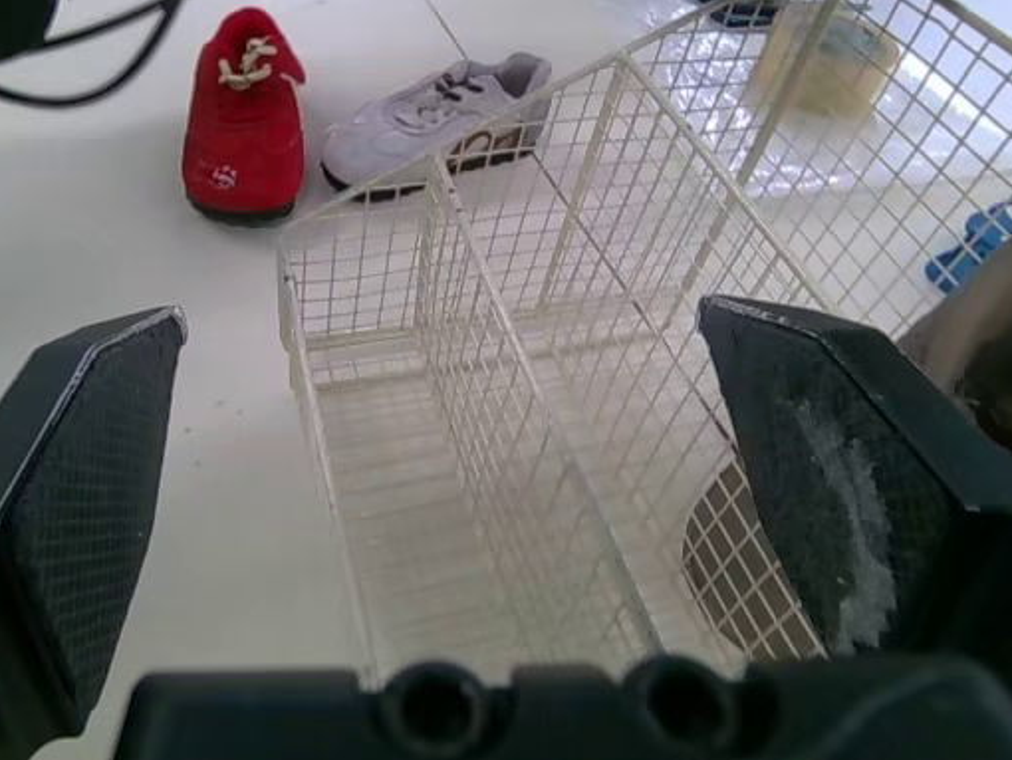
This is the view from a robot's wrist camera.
For the red shoe seen at (245, 133), the width is 0.065 m.
The scene depth at the red shoe seen at (245, 133) is 0.458 m.
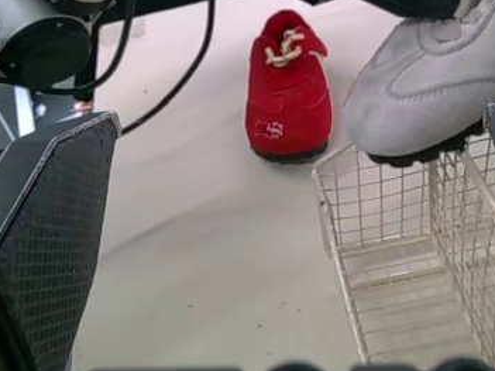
The scene depth at the red shoe is 0.447 m.
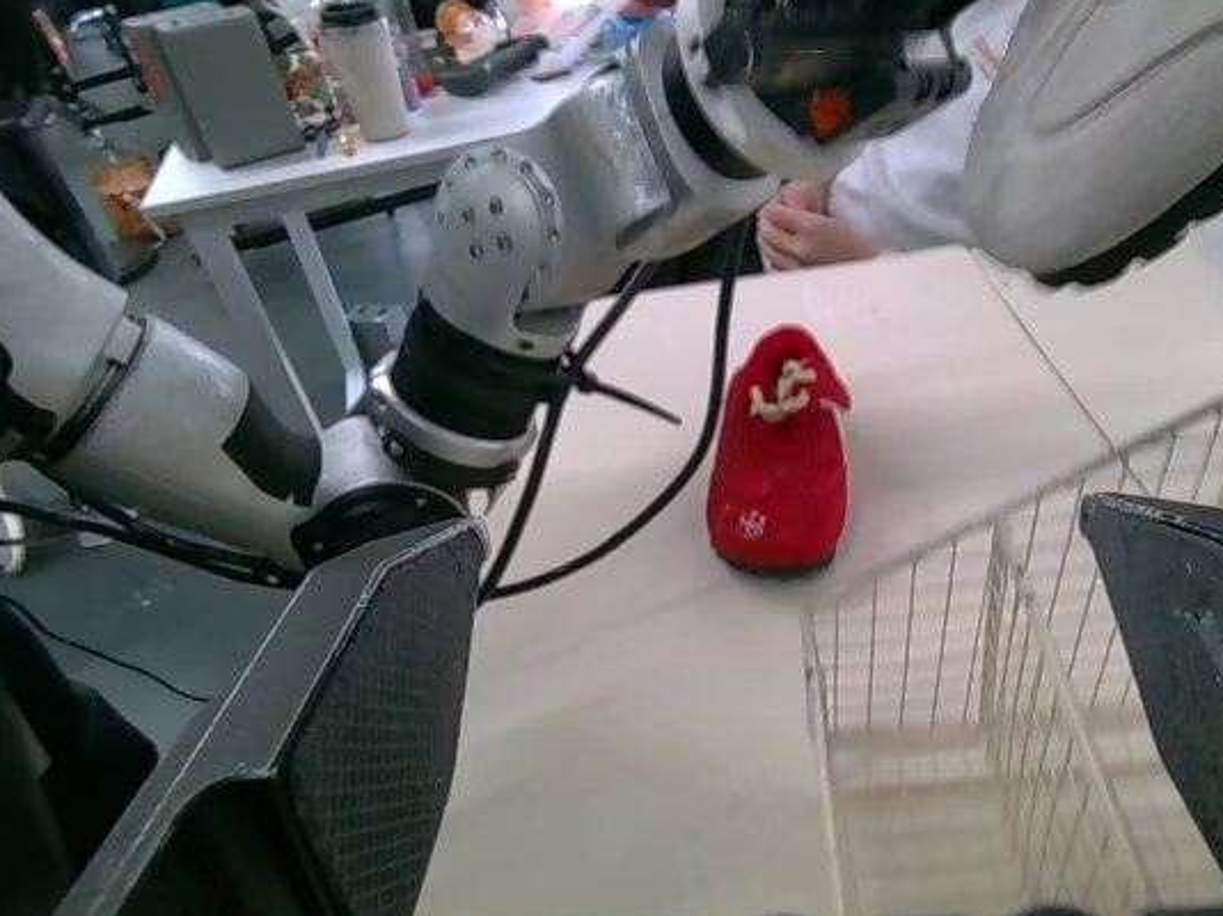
The scene depth at the red shoe is 0.455 m.
